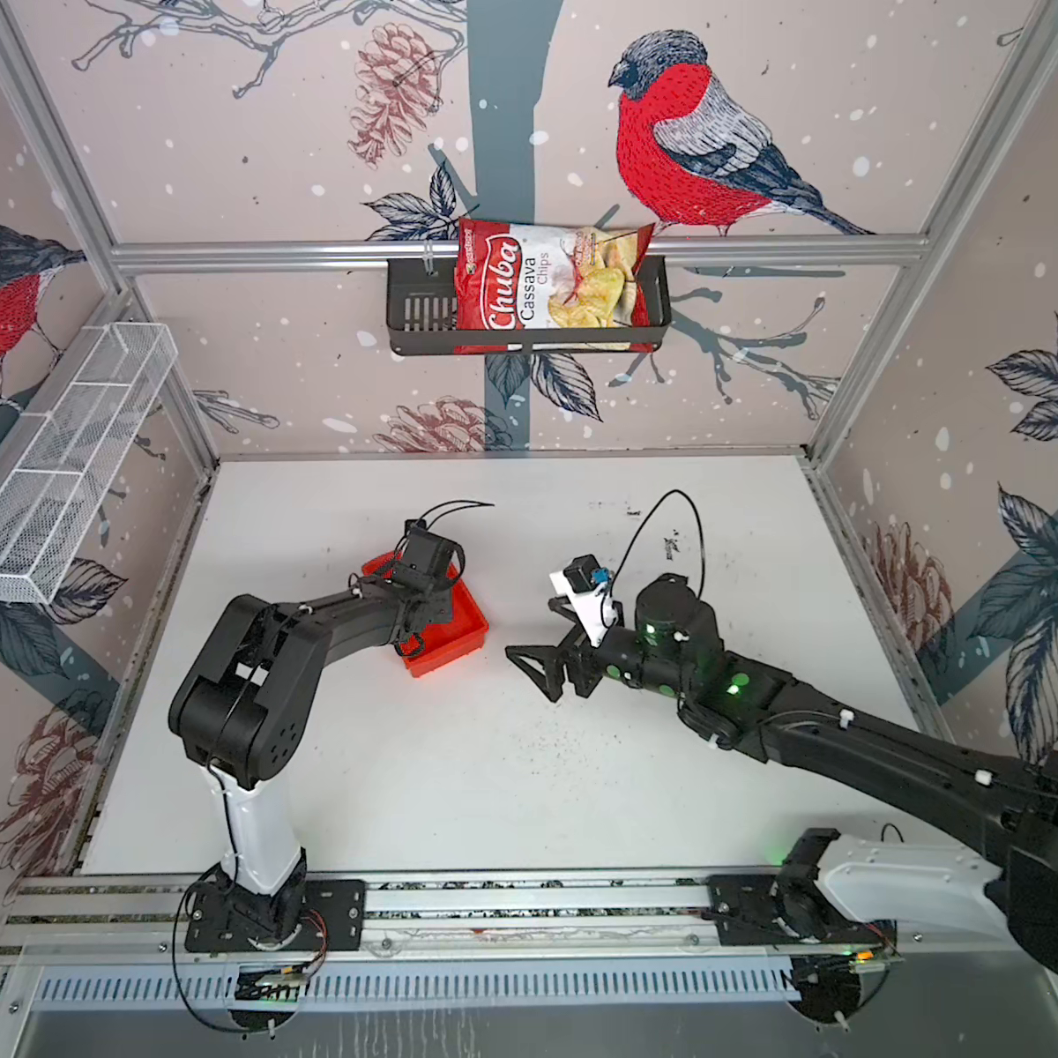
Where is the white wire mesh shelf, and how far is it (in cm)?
(77, 438), 82.6 cm
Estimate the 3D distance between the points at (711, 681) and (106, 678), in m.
0.858
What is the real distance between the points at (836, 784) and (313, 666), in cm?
44.7
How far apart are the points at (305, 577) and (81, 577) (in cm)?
31.6
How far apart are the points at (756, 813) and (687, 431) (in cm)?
68.1
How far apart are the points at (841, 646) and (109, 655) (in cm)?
110.9
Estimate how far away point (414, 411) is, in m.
1.210
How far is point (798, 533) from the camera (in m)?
1.119
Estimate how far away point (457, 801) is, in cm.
84.0
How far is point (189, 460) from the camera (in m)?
1.237
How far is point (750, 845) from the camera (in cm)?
80.2
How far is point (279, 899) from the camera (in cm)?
64.6
